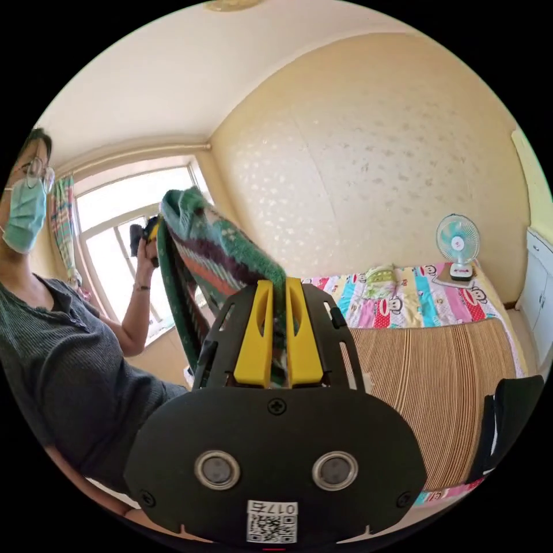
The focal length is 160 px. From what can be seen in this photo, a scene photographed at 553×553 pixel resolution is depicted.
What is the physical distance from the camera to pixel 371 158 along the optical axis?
0.957 metres

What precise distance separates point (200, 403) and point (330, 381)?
51mm

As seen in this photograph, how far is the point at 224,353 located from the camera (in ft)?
0.222

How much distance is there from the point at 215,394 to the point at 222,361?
0.018 meters

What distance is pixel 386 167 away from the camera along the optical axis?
93.1 centimetres

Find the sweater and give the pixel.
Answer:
[216, 259]

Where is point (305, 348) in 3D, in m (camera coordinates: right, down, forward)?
(0.014, 0.031, 0.070)

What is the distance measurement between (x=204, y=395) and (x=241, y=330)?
3.7 cm

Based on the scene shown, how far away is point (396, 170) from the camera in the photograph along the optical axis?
0.894 m

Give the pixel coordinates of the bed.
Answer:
(431,368)

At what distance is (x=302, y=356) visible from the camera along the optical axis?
0.067 metres

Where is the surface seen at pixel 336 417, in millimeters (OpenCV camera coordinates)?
(21, 45, 40)

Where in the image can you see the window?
[124,242]

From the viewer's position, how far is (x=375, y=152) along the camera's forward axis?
2.996 feet

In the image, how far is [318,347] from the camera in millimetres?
70

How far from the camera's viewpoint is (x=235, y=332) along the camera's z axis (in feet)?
0.254
